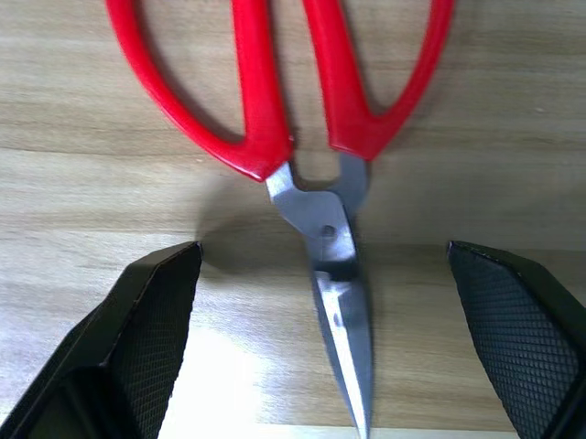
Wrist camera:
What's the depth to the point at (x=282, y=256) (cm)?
approx. 11 cm
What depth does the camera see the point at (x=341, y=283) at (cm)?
approx. 10 cm
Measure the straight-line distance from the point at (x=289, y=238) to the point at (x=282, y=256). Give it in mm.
approx. 6 mm
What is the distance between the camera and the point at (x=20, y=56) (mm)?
approx. 99 mm
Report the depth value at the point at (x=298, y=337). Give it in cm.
approx. 11 cm
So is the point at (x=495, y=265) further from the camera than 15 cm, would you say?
no
